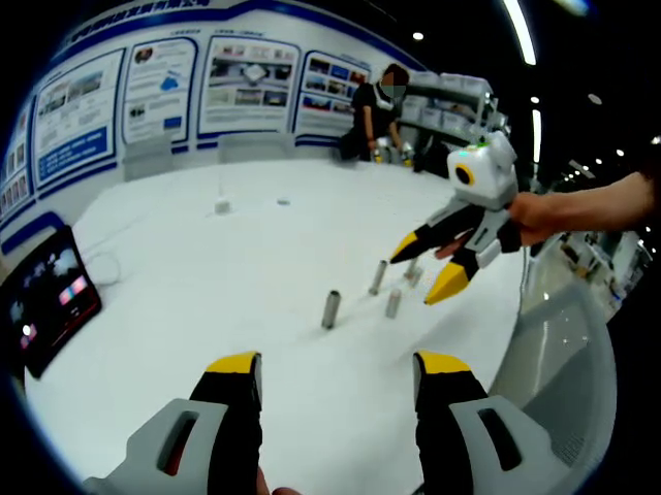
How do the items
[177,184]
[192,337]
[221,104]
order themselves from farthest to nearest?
[221,104] > [177,184] > [192,337]

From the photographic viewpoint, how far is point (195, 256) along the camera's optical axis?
326mm

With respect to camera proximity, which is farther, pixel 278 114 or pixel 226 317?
pixel 278 114

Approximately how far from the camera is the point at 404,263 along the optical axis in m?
0.416

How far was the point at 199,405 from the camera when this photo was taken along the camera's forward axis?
4.6cm

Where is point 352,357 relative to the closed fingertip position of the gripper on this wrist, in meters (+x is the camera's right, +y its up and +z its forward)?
(0.018, -0.061, 0.115)

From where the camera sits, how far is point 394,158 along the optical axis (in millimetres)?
1627

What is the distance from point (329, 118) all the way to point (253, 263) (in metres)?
2.492

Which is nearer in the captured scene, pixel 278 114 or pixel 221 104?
pixel 221 104

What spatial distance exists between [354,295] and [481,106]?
2435mm

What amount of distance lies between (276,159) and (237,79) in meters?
1.272

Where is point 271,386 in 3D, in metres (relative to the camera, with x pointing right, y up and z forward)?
(-0.063, -0.134, 0.185)

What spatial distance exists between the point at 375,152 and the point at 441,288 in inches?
59.74

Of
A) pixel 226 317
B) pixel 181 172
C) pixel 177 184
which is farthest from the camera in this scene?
pixel 181 172

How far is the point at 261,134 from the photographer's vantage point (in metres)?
0.963

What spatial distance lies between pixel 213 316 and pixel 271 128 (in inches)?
87.58

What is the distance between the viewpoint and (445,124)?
2016 mm

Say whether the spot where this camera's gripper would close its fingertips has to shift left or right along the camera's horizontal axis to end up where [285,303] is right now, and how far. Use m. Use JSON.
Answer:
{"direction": "left", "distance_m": 0.068}

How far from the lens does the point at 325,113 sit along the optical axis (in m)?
2.172

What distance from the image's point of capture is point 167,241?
1.120ft

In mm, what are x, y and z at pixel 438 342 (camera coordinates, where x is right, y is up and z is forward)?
(144, -124, 259)

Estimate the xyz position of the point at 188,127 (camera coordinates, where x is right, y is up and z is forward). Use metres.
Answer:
(-1.304, 1.127, 1.404)

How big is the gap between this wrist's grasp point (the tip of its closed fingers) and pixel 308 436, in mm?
116

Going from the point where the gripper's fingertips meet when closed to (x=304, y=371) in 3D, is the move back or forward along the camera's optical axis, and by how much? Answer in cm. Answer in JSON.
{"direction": "forward", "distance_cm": 9.1}

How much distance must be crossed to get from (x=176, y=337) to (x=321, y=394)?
0.181 m

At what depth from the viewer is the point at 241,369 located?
7.6cm

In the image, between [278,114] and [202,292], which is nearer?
[202,292]
